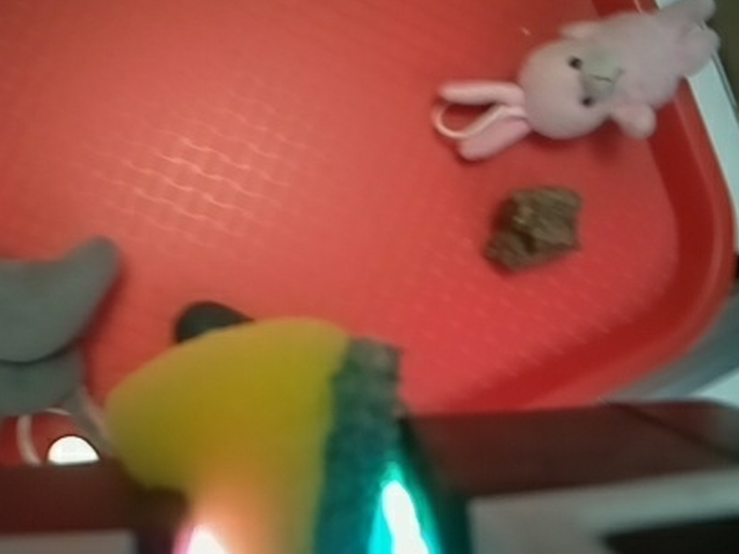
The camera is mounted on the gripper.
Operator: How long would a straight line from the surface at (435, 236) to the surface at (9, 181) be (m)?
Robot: 0.167 metres.
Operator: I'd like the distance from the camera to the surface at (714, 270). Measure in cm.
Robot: 27.0 centimetres.
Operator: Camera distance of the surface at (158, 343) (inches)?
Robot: 8.7 inches.
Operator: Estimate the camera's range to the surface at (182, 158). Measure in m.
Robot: 0.224 metres.
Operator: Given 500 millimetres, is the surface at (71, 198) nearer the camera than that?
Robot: Yes.
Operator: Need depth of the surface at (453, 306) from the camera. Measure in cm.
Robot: 25.0 centimetres.
